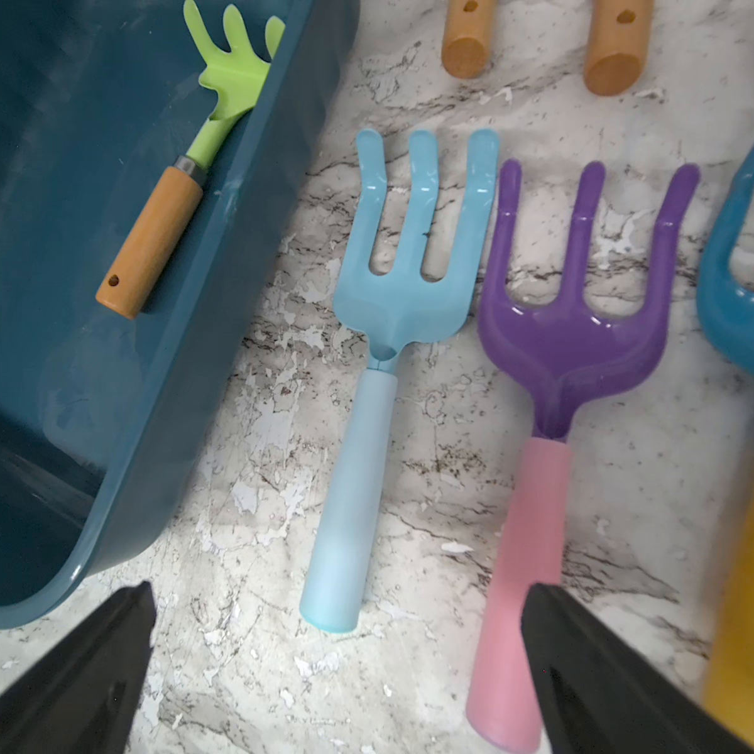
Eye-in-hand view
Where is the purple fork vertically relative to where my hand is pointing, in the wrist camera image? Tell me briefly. Should be 1.8 cm up.
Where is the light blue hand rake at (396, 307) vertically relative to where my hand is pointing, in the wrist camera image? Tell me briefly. Should be 2.5 cm up.
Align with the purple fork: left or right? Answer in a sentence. For the purple fork, it's right.
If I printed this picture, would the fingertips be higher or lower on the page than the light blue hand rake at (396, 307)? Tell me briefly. The fingertips are lower in the picture.
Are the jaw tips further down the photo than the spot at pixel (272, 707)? No.
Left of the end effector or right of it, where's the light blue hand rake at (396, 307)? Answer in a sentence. Pretty sure it's right.
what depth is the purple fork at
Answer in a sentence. It's about 17.0 cm away.
